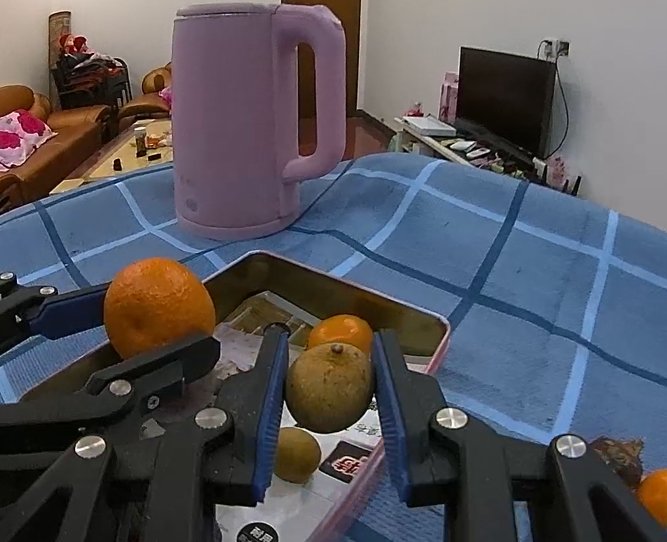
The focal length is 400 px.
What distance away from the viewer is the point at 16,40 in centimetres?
249.4

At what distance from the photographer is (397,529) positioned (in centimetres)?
16.3

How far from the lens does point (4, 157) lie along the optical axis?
1692 millimetres

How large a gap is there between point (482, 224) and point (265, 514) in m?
0.314

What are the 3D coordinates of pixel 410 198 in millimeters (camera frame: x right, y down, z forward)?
(80, -74, 405)

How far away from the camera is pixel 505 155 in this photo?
1.749 m

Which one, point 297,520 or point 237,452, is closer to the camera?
point 237,452

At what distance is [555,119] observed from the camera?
5.088ft

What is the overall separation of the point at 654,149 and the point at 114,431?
1.631 meters

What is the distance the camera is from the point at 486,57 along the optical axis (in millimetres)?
1762

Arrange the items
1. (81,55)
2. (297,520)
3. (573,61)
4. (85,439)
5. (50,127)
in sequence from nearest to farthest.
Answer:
1. (85,439)
2. (297,520)
3. (573,61)
4. (50,127)
5. (81,55)

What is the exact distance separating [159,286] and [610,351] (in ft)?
1.035

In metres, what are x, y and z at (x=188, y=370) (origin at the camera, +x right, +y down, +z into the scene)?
(-0.053, 0.037, 0.139)

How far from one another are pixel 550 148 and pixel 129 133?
2.272 metres

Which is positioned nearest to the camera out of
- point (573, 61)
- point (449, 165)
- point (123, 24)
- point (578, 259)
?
point (578, 259)

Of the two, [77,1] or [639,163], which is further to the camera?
[77,1]

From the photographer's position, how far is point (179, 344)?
0.445 ft

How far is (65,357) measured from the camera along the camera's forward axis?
0.234 meters

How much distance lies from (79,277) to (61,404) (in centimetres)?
27.9

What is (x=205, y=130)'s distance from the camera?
0.345 meters

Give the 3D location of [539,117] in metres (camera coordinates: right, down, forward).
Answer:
(0.912, -0.657, 1.507)

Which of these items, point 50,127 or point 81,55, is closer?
point 50,127

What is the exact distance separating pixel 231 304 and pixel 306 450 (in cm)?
13.9
